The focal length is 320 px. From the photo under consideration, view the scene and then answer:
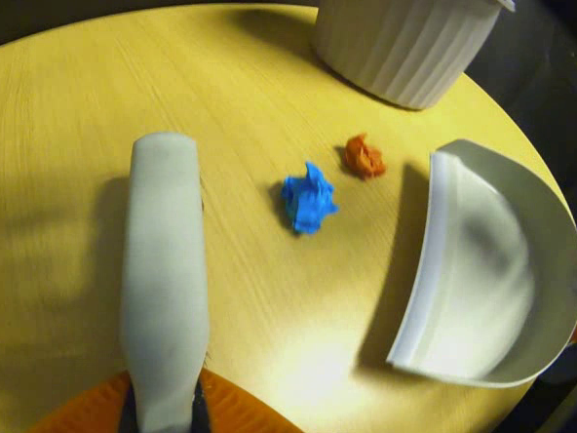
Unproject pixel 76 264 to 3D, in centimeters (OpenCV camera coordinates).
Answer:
(-12.3, 3.3, 15.0)

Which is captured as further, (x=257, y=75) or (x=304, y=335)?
(x=257, y=75)

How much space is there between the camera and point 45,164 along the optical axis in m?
0.172

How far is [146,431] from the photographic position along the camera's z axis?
78 mm

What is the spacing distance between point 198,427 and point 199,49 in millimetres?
363

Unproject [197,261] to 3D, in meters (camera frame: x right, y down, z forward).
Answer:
(-0.036, 0.021, 0.119)

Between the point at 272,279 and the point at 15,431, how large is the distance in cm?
19.5

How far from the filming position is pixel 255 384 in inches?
6.14

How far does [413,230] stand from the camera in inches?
9.89

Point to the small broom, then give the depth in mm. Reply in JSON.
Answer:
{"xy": [164, 266], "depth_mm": 109}

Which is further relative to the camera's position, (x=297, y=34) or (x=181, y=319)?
(x=297, y=34)

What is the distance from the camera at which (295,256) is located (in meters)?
0.202

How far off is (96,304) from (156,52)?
287 millimetres

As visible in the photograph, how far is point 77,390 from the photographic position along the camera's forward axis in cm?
11.7

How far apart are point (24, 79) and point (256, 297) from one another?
0.321 meters

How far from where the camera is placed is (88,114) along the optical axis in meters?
0.203

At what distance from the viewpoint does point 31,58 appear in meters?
0.220

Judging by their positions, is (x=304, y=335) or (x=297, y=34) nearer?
(x=304, y=335)
